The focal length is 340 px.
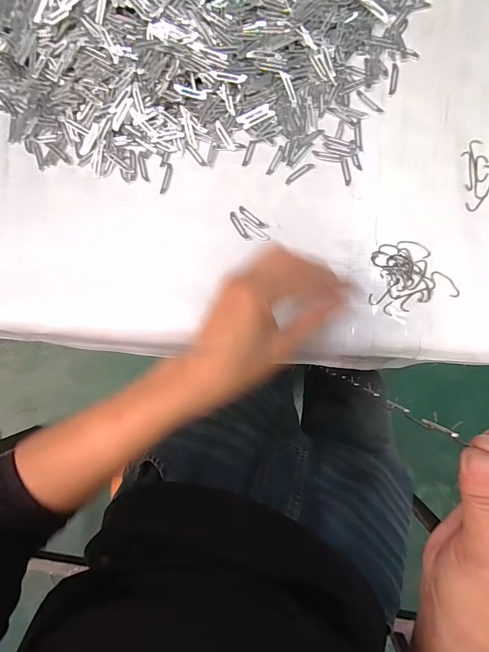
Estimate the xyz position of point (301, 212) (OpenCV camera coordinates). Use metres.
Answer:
(0.057, -0.113, 0.345)

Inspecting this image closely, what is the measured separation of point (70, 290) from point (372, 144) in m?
0.34

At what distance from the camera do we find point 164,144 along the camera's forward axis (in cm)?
34.8

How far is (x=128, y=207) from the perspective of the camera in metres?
0.36

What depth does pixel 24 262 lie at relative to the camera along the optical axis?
0.36 m

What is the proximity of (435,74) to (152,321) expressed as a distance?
0.37 metres

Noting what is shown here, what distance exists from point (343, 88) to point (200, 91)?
0.14 metres

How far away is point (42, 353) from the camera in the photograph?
1147 millimetres

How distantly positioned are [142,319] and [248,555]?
0.806ft

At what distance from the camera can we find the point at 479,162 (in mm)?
333

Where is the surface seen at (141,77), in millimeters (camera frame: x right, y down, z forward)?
(-99, -238, 331)

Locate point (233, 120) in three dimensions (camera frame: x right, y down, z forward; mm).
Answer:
(-11, -204, 342)

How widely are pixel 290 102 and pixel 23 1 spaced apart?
0.28m

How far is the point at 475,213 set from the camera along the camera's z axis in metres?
0.33

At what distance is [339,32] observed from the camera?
33.0cm

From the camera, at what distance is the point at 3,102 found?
35.5 cm

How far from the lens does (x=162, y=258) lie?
352mm

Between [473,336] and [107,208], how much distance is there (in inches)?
15.33
